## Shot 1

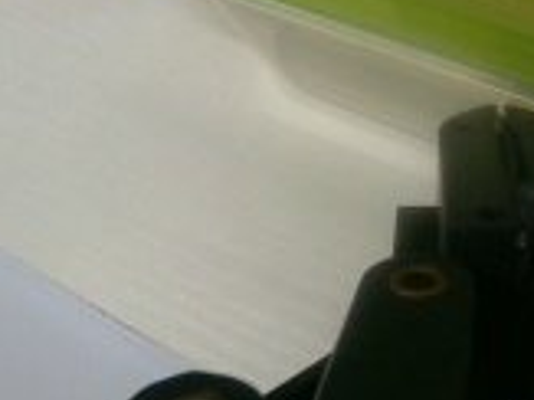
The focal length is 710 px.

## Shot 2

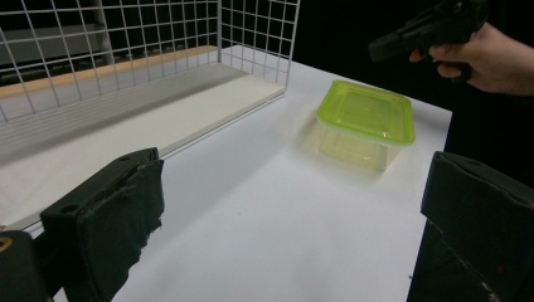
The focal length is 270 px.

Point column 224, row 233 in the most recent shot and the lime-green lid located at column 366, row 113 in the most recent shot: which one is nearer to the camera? point column 224, row 233 in the most recent shot
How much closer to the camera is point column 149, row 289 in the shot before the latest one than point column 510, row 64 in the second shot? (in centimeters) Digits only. 21.1
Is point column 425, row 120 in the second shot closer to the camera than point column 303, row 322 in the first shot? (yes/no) No
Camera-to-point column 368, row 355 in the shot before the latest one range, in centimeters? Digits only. 6.2
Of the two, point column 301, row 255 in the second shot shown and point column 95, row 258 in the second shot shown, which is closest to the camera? point column 95, row 258 in the second shot shown
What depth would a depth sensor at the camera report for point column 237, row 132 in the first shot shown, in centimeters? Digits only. 15.1
